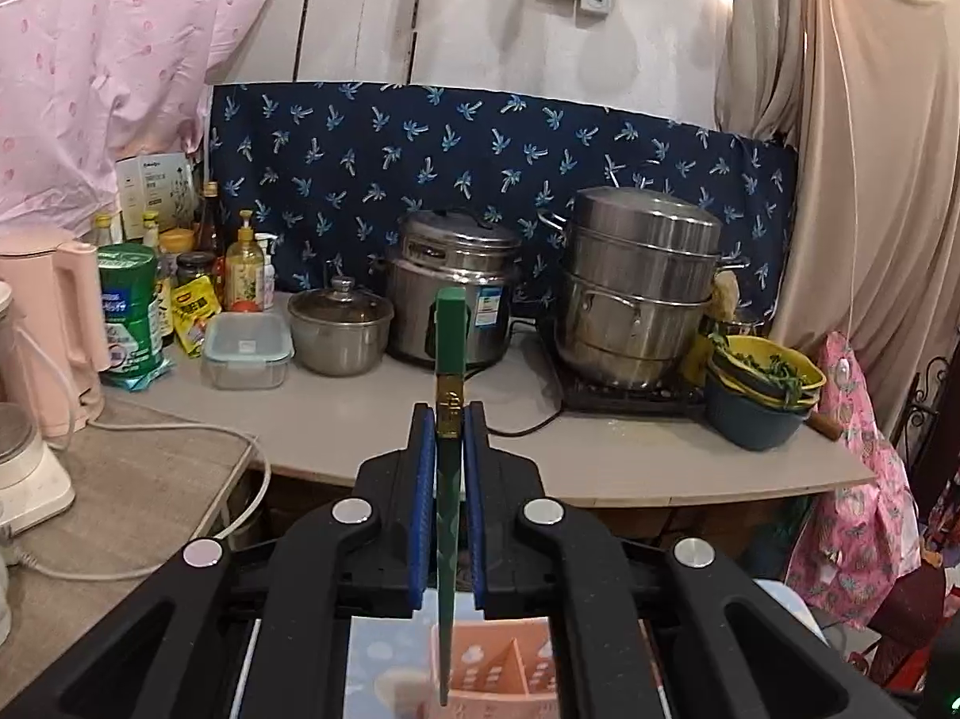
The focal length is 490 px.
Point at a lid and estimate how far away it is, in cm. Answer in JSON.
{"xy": [343, 306], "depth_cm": 81.9}
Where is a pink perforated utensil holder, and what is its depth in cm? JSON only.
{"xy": [515, 663], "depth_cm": 27.2}
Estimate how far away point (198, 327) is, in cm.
82.1
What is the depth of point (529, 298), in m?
1.162
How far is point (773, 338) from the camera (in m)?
0.990
